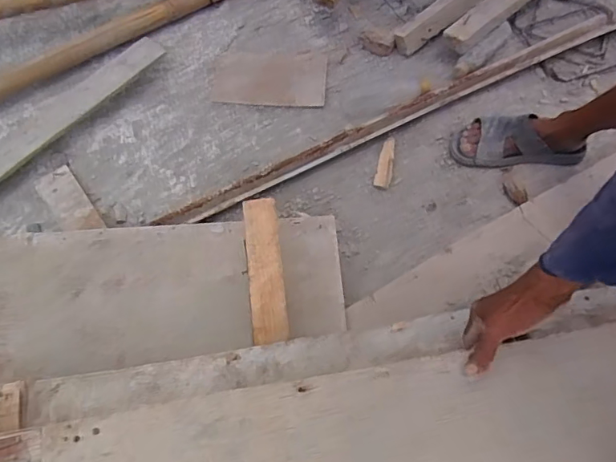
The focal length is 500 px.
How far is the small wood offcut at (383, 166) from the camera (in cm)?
100.4
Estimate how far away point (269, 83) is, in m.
1.112
